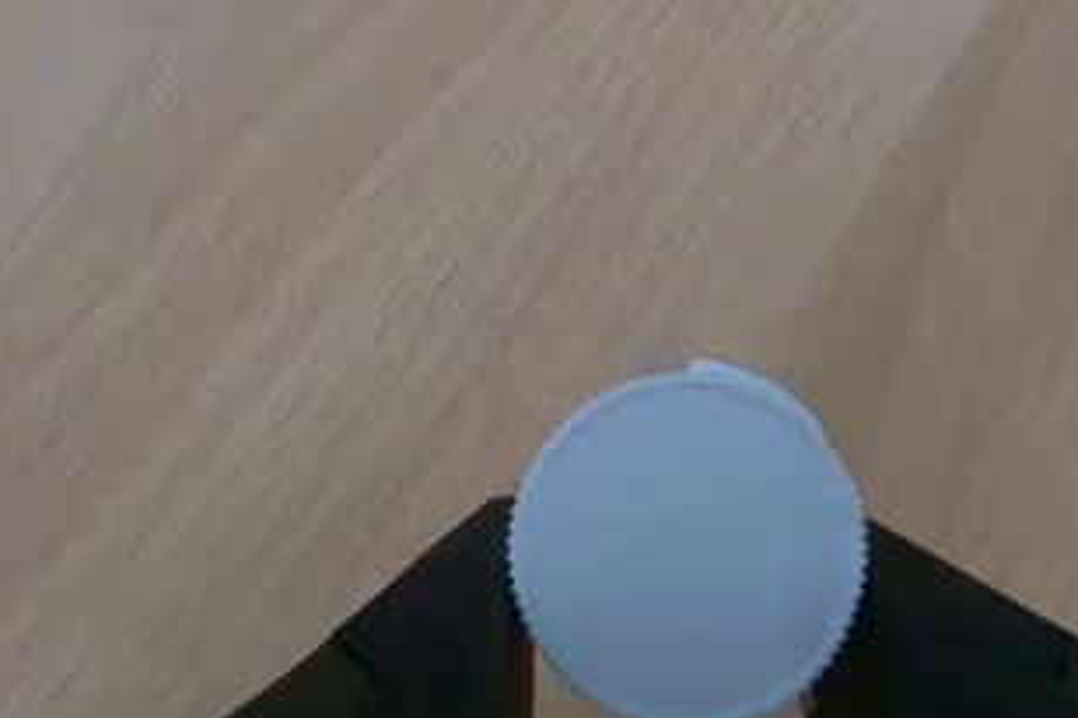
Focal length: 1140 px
object width the white-capped bottle - 3 cm
